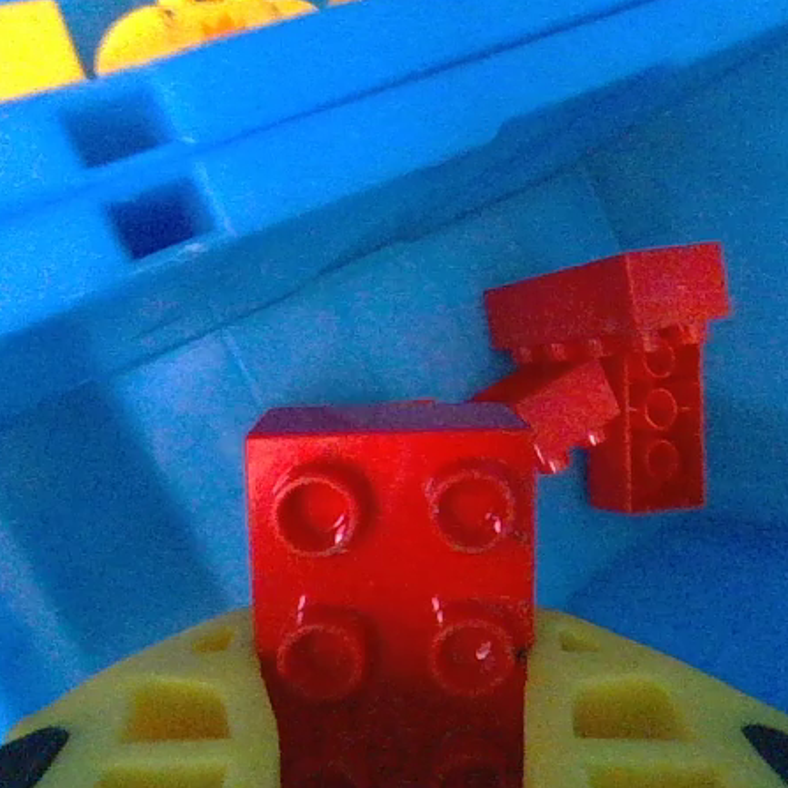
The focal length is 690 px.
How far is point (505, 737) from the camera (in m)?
0.061
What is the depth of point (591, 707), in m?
0.069
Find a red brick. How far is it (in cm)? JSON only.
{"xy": [394, 563], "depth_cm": 7.5}
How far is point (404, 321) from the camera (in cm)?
20.5
